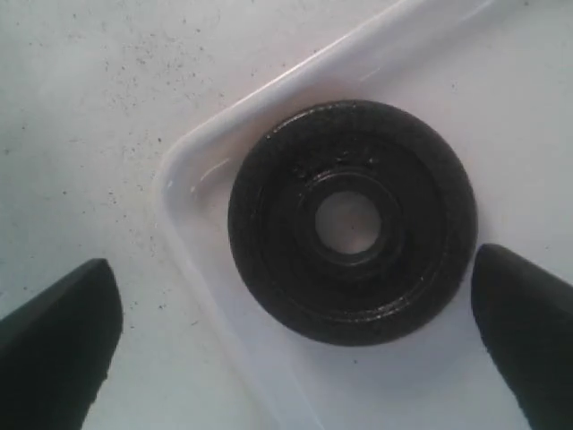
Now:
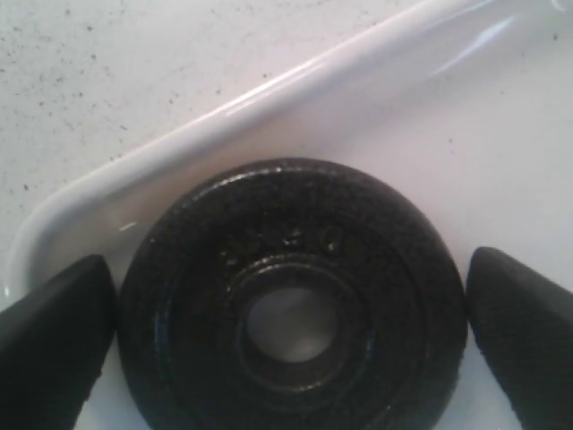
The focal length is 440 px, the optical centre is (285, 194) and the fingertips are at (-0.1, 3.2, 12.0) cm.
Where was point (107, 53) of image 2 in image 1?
[211, 45]
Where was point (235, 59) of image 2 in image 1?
[294, 41]
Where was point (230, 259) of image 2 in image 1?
[300, 173]
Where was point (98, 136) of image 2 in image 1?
[205, 101]
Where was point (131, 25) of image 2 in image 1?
[224, 26]
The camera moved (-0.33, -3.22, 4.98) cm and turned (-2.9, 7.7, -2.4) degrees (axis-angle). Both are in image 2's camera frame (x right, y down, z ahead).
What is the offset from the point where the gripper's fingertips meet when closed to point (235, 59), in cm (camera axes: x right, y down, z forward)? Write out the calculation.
In image 1: (294, 41)
Lens distortion: small
With the camera's turn undone = (294, 41) rotated by (2.9, -7.7, 2.4) degrees = (241, 14)
Disparity in y = 14 - 59 = -45 px
Pixels from centre = 14 - 194 = -180 px
Depth = (focal length * move down - pixels from centre * move ahead) / disparity = (440 * (-3.22) - (-180) * 4.98) / (-45) = (-1416.8 - (-896.4)) / (-45) = -520.4 / (-45) = 11.6 cm
Right of the camera = (x - centre x) * depth / focal length = (235 - 285) * 11.6 / 440 = -1.3 cm
Down from the camera = (y - centre y) * depth / focal length = (59 - 194) * 11.6 / 440 = -3.6 cm
From the fingertips = (right, down, depth) - fingertips = (-1.3, -3.6, 11.6) - (-0.1, 3.2, 12.0) = (-1.2, -6.8, -0.4) cm
Would closing now pinch that exact spot? no
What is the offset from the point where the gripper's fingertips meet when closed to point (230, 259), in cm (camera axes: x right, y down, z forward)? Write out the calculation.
In image 1: (300, 173)
Lens distortion: small
With the camera's turn undone = (300, 173) rotated by (2.9, -7.7, 2.4) degrees = (242, 150)
Disparity in y = 150 - 259 = -109 px
Pixels from centre = 150 - 194 = -44 px
Depth = (focal length * move down - pixels from centre * move ahead) / disparity = (440 * (-3.22) - (-44) * 4.98) / (-109) = (-1416.8 - (-219.12)) / (-109) = -1197.68 / (-109) = 11.0 cm
Right of the camera = (x - centre x) * depth / focal length = (230 - 285) * 11.0 / 440 = -1.4 cm
Down from the camera = (y - centre y) * depth / focal length = (259 - 194) * 11.0 / 440 = 1.6 cm
From the fingertips = (right, down, depth) - fingertips = (-1.4, 1.6, 11.0) - (-0.1, 3.2, 12.0) = (-1.3, -1.6, -1.0) cm
Would closing now pinch that exact spot? maybe
